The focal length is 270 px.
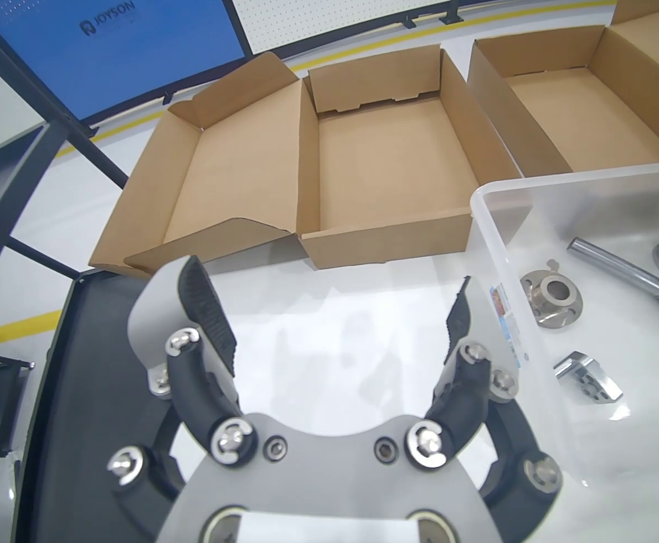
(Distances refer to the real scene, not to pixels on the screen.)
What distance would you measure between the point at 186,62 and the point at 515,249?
1.677 meters

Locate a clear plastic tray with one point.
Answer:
(493,238)

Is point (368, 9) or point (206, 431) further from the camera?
point (368, 9)

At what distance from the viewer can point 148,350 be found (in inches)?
3.34

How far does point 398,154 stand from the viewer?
1.175 ft

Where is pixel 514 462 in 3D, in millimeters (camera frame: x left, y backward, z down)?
(-49, -69, 51)

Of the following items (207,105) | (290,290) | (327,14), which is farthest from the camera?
(327,14)

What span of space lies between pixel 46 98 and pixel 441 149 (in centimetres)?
50.0

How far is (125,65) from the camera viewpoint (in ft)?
3.716

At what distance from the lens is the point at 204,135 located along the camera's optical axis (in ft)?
1.328

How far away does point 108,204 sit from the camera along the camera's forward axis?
1.061 metres

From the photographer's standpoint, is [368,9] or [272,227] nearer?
[272,227]

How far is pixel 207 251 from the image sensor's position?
0.246 meters

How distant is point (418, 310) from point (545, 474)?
195mm

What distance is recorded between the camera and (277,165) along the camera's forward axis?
305mm

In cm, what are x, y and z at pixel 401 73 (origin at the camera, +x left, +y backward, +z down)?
(-10.7, -38.2, -29.4)

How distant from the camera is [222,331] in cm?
10.6

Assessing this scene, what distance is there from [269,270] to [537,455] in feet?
0.895
